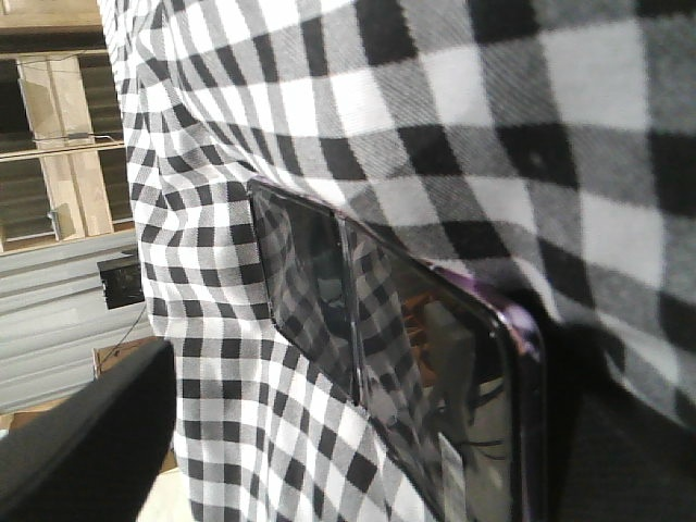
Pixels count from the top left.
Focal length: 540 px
Compute the depth of the surface at <345, 293> in camera coordinates.
Answer: About 14.6cm from the camera.
Which object lies further away from the lens, the surface at <377, 369> or the surface at <385, 61>?
Answer: The surface at <377, 369>, I'd say.
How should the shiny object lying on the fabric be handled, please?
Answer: Gently, by its edges, without pressing the screen.
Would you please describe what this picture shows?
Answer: A glossy, dark-screened device with a pinkish-purple edge, which looks like an opened folding phone, rests on rumpled black-and-white checked fabric, with wooden furniture or fittings in the background.
Is the phone at <413, 358> or the surface at <594, 369> the nearer one?
Answer: Looks like the surface at <594, 369>.
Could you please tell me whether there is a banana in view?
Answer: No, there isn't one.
Guess how far the surface at <375, 280> is from the lens.
Answer: Somewhere near 12.7cm.
